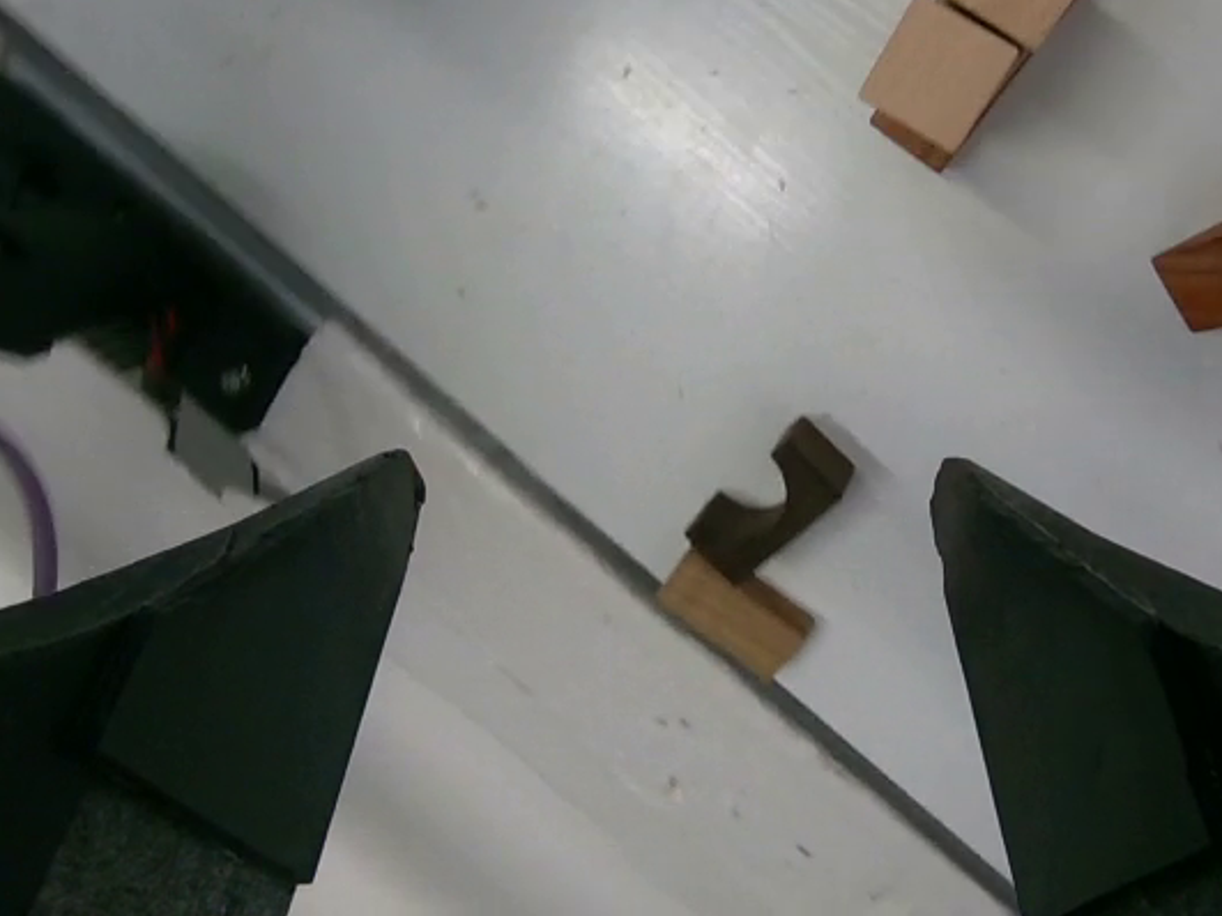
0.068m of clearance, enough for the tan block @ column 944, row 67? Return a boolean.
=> True
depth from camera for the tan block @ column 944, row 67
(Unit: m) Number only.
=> 0.230
